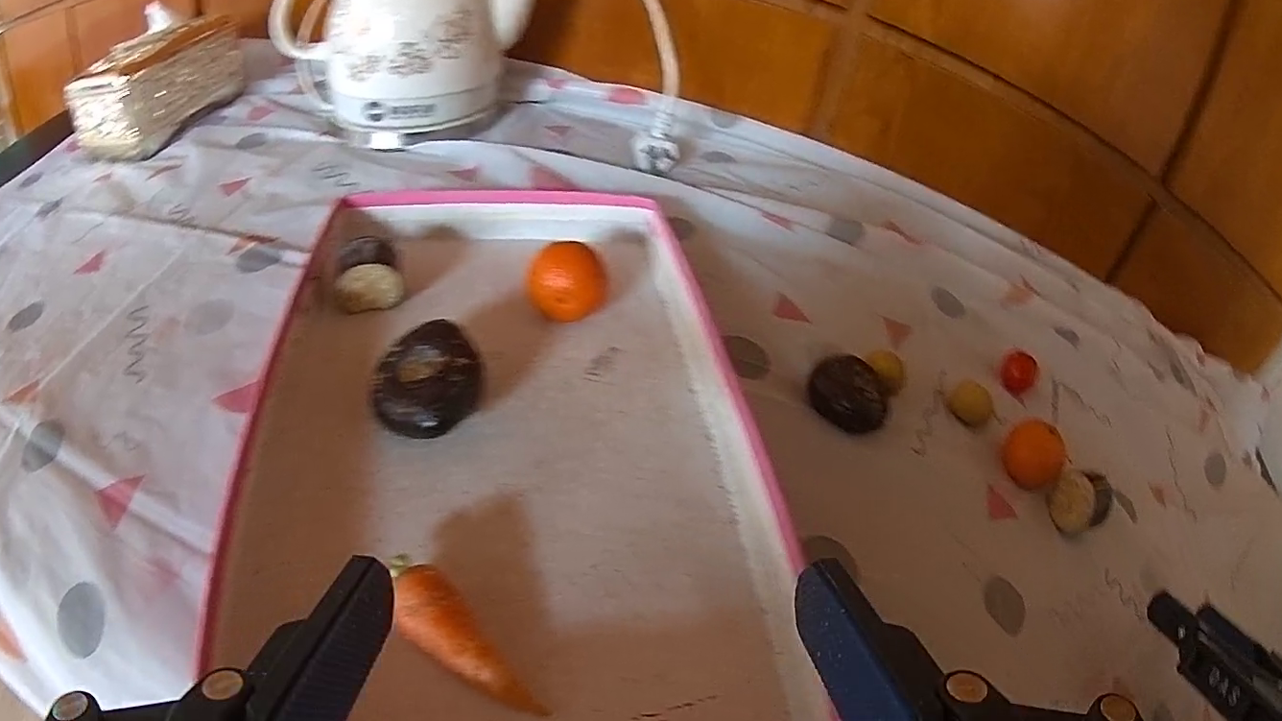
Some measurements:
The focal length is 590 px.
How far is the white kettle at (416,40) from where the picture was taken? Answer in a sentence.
Measured from the camera, the white kettle at (416,40) is 14.2 in away.

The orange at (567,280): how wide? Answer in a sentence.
For the orange at (567,280), the width is 1.5 in.

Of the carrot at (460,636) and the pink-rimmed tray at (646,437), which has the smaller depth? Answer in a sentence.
Of the carrot at (460,636) and the pink-rimmed tray at (646,437), nearest the camera position is the carrot.

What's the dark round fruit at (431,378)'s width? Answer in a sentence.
The real width of the dark round fruit at (431,378) is roughly 1.9 in.

